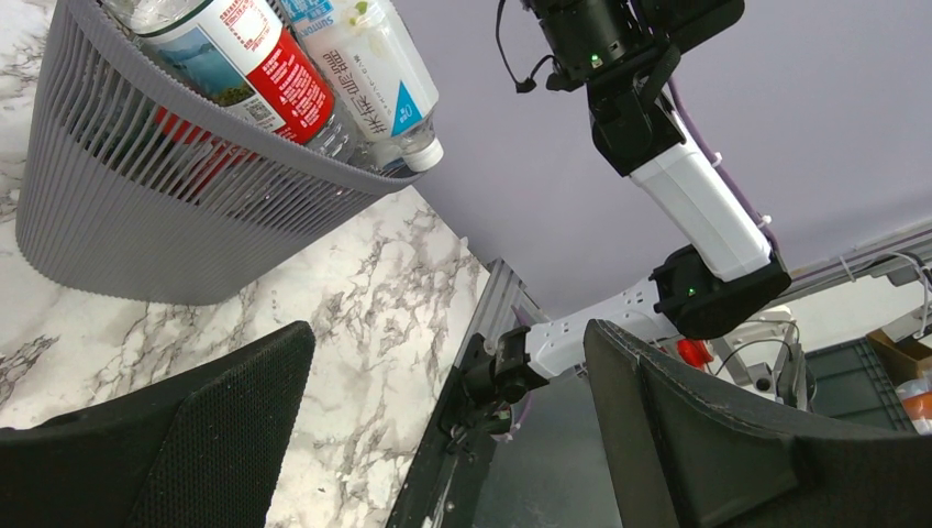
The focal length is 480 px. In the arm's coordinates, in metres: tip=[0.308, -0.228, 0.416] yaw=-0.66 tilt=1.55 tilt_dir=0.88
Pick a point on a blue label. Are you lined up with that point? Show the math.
Blue label: at (409, 116)
Going straight down, the gripper lands at: (95, 516)
Gap right in the image ~ 0.021 m
Gap up in the image ~ 0.201 m
Image right, in the arm's axes = (cos(yaw), sin(yaw)) = (cos(-0.66), sin(-0.66)) = (0.790, -0.613)
Image up, in the arm's axes = (-sin(yaw), cos(yaw)) = (0.613, 0.790)
Move = gap right * image right + gap up * image up = 0.021 * (0.790, -0.613) + 0.201 * (0.613, 0.790) = (0.140, 0.146) m
Goal = tip + move = (0.308, -0.228) + (0.140, 0.146) = (0.448, -0.082) m
Distance to move = sqrt(0.140**2 + 0.146**2) = 0.202 m
Lined up (within 0.02 m)? 0.202 >= 0.02, so no
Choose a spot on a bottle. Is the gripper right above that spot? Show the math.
Bottle: at (351, 32)
Going straight down, the gripper lands at: (95, 516)
Gap right in the image ~ -0.038 m (as if seen from straight overhead; perspective puts the point's pixel right of the landing spot)
Gap up in the image ~ 0.209 m
Image right, in the arm's axes = (cos(yaw), sin(yaw)) = (cos(-0.66), sin(-0.66)) = (0.790, -0.613)
Image up, in the arm's axes = (-sin(yaw), cos(yaw)) = (0.613, 0.790)
Move = gap right * image right + gap up * image up = -0.038 * (0.790, -0.613) + 0.209 * (0.613, 0.790) = (0.098, 0.188) m
Goal = tip + move = (0.308, -0.228) + (0.098, 0.188) = (0.406, -0.040) m
Distance to move = sqrt(0.098**2 + 0.188**2) = 0.212 m
Lined up (within 0.02 m)? 0.212 >= 0.02, so no
